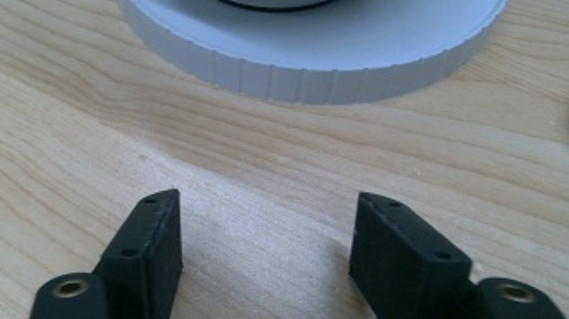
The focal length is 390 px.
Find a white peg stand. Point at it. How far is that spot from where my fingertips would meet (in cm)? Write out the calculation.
Where the fingertips would meet: pixel (267, 230), depth ≈ 11.2 cm
White peg stand: pixel (361, 49), depth ≈ 13.1 cm
Ahead = object depth - fingertip depth = 13.1 - 11.2 = 1.9 cm
Right of the fingertips ≈ 3.3 cm
Down from the fingertips ≈ -6.0 cm
Total distance = √(ahead² + right² + down²) = √(1.9² + 3.3² + (-6.0)²) = 7.1 cm
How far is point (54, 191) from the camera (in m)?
0.119
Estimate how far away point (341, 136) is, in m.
0.131
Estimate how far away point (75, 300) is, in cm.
6.2
